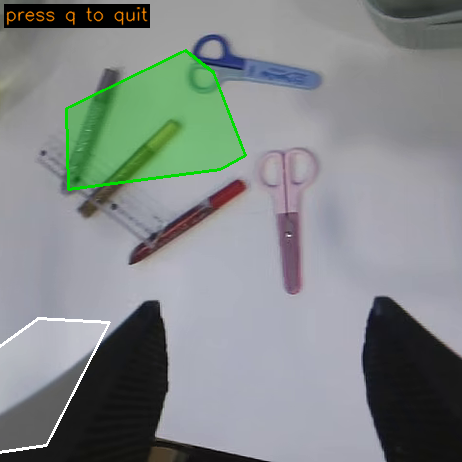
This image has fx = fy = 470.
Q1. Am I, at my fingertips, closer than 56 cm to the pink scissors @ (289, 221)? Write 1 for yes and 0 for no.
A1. 1

